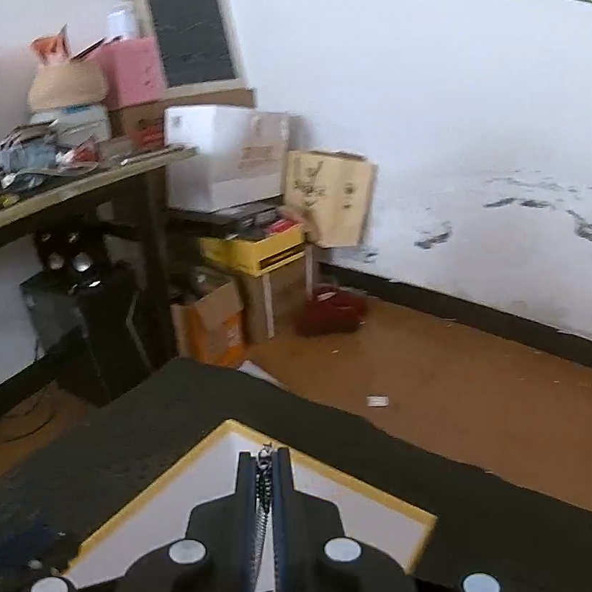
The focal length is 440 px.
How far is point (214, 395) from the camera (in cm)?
68.6
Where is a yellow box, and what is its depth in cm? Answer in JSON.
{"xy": [248, 256], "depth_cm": 137.4}
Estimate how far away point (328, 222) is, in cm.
154.7
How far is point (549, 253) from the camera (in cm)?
124.6
